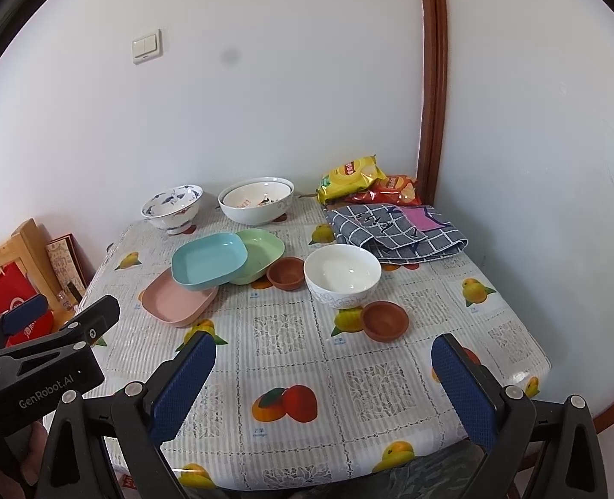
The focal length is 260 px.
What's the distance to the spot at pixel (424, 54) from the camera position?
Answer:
Roughly 57.9 centimeters.
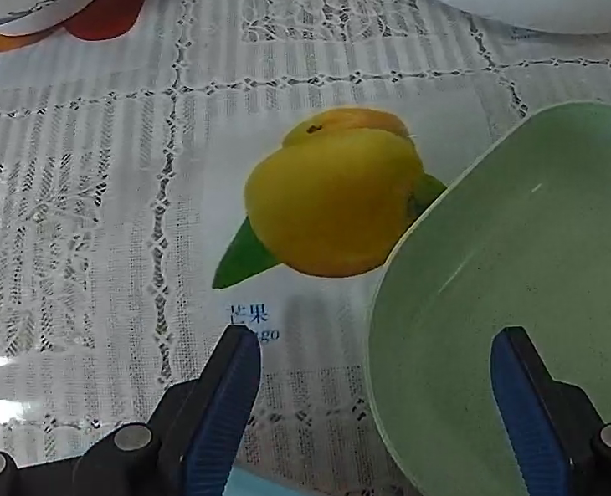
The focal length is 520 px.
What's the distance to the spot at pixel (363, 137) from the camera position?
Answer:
Roughly 16.4 centimeters.
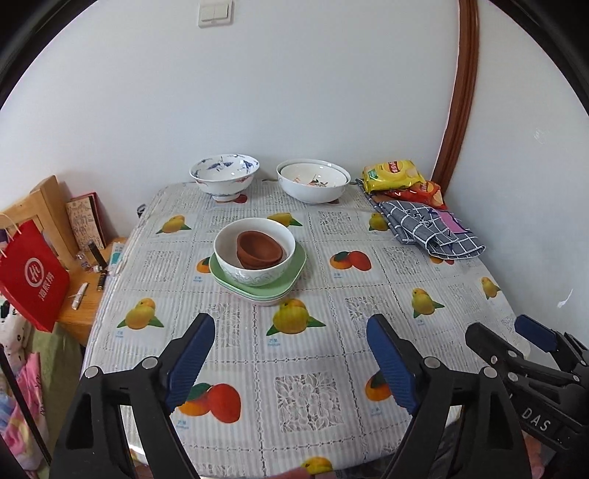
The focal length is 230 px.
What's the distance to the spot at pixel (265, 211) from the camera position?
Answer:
Roughly 52.7 centimeters.
